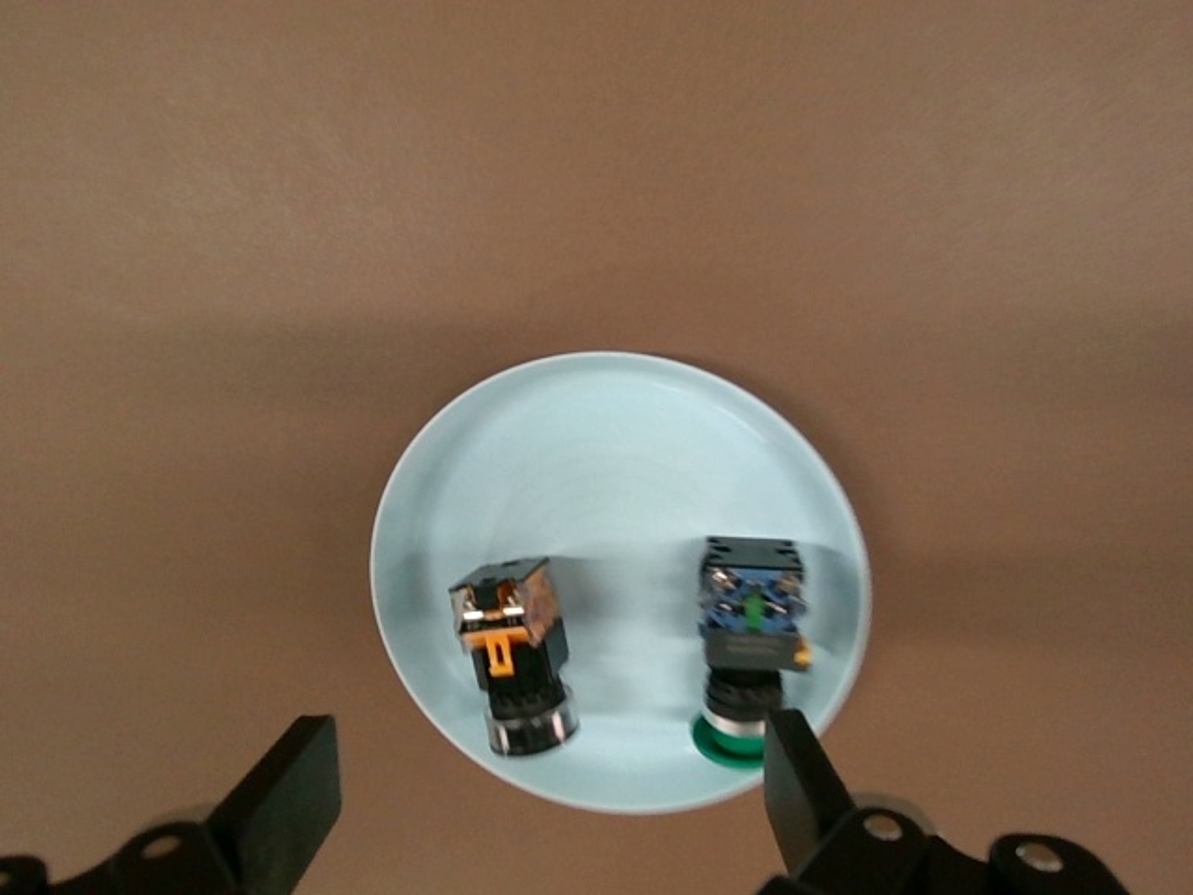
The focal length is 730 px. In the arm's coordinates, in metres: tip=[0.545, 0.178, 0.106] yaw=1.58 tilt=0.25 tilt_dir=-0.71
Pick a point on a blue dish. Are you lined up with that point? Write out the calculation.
Blue dish: at (617, 422)
Where the gripper would land: (625, 535)
Gap right in the picture: about -0.003 m
Gap up in the picture: about 0.045 m
Picture right, in the arm's axes = (cos(yaw), sin(yaw)) = (cos(1.58), sin(1.58)) = (-0.009, 1.000)
Picture up, in the arm's axes = (-sin(yaw), cos(yaw)) = (-1.000, -0.009)
Move = gap right * picture right + gap up * picture up = -0.003 * (-0.009, 1.000) + 0.045 * (-1.000, -0.009) = (-0.045, -0.003) m
Goal = tip + move = (0.545, 0.178) + (-0.045, -0.003) = (0.500, 0.175) m
Length of the move = sqrt((-0.045)^2 + (-0.003)^2) = 0.045 m
Lined up (within 0.02 m)? 0.045 >= 0.02, so no
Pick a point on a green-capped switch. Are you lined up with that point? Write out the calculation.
Green-capped switch: at (754, 623)
Where the gripper would land: (625, 535)
Gap right in the picture: about 0.048 m
Gap up in the picture: about -0.019 m
Picture right, in the arm's axes = (cos(yaw), sin(yaw)) = (cos(1.58), sin(1.58)) = (-0.009, 1.000)
Picture up, in the arm's axes = (-sin(yaw), cos(yaw)) = (-1.000, -0.009)
Move = gap right * picture right + gap up * picture up = 0.048 * (-0.009, 1.000) + (-0.019) * (-1.000, -0.009) = (0.019, 0.048) m
Goal = tip + move = (0.545, 0.178) + (0.019, 0.048) = (0.564, 0.226) m
Length of the move = sqrt(0.019^2 + 0.048^2) = 0.052 m
Lined up (within 0.02 m)? 0.052 >= 0.02, so no
